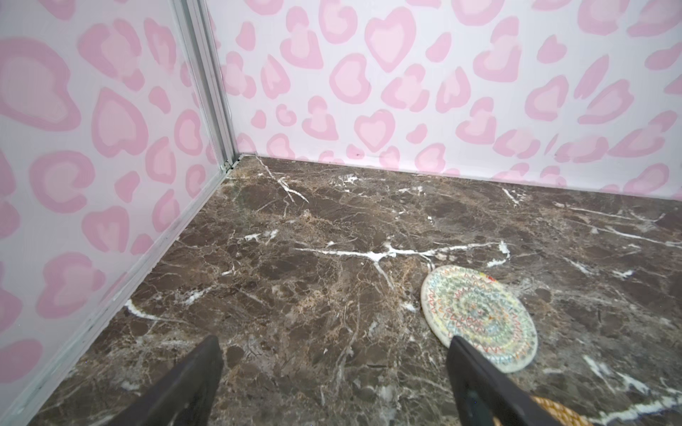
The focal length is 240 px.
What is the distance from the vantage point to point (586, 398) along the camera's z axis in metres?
0.20

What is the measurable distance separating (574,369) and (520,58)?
376mm

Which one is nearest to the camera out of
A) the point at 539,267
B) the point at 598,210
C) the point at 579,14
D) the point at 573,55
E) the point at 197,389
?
the point at 197,389

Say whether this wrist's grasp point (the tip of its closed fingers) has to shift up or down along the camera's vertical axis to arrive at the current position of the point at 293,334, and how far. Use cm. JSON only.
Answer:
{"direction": "down", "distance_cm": 5.8}

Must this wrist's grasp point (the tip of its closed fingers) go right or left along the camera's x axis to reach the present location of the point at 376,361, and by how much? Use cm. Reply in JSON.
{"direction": "right", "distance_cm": 4.1}

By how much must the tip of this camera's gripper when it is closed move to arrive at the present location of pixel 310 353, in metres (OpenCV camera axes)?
(-0.018, 0.068, 0.122)

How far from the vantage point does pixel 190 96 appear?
398mm

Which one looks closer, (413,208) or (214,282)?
(214,282)

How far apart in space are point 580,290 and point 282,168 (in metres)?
0.44

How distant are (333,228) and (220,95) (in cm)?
31.4

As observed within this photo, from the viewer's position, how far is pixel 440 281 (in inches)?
10.52

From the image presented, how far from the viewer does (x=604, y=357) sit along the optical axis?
220 mm

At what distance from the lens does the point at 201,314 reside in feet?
0.79

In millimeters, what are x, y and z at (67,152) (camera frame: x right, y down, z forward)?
(-270, -58, 244)

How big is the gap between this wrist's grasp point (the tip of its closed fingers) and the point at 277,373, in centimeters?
14.3

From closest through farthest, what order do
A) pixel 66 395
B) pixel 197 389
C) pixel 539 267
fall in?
pixel 197 389
pixel 66 395
pixel 539 267

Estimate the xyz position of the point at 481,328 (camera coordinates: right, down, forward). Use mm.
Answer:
(144, 105, 230)

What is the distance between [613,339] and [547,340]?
2.64 inches

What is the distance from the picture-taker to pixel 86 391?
19.1 centimetres

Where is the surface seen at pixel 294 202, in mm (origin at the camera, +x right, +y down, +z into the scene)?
(-59, -15, 371)

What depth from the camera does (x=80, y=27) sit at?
0.24 m

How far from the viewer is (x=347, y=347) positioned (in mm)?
221

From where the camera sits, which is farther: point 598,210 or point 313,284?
point 598,210

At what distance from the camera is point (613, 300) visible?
0.26 m

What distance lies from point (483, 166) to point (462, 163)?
0.131 ft

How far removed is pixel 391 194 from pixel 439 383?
0.820ft

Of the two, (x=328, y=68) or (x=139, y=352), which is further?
(x=328, y=68)
